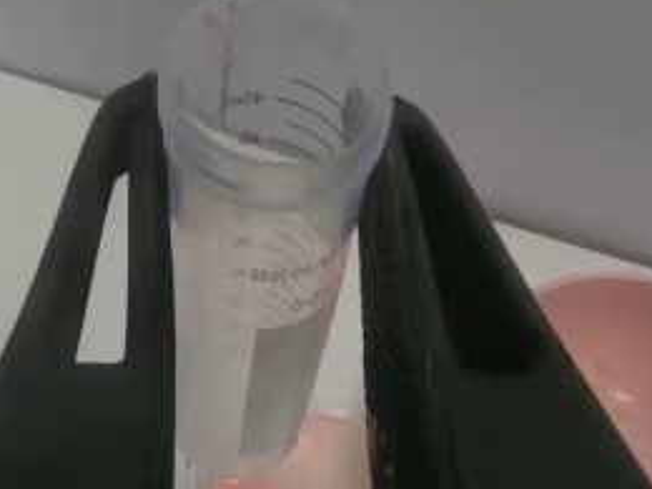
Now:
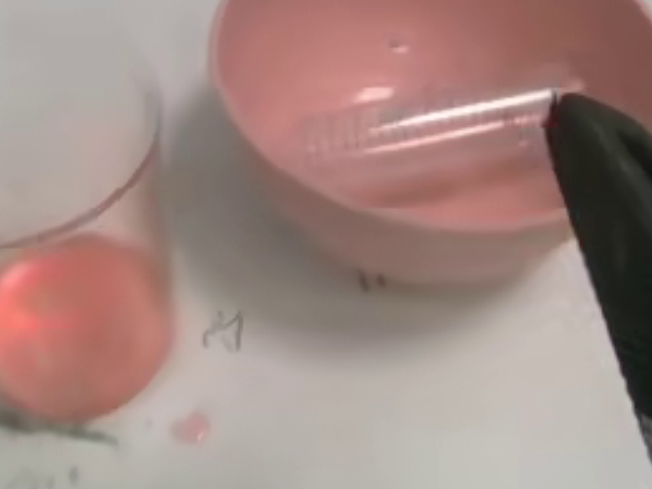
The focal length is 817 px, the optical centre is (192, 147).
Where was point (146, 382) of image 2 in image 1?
out of view
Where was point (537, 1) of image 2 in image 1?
out of view
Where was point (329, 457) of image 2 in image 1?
out of view
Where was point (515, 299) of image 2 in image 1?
out of view
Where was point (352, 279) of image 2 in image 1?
out of view
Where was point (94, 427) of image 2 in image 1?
out of view
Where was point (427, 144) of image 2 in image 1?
hidden
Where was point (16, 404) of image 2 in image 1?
out of view
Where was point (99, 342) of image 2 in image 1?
out of view
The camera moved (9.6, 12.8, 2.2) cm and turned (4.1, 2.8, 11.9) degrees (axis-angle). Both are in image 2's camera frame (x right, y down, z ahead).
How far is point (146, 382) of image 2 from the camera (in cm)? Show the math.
Same point in image 1: out of view, so can't triangulate
Depth by eye ~ 27.1 cm
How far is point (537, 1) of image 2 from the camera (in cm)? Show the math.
Same point in image 1: out of view, so can't triangulate
Depth by eye ~ 31.0 cm
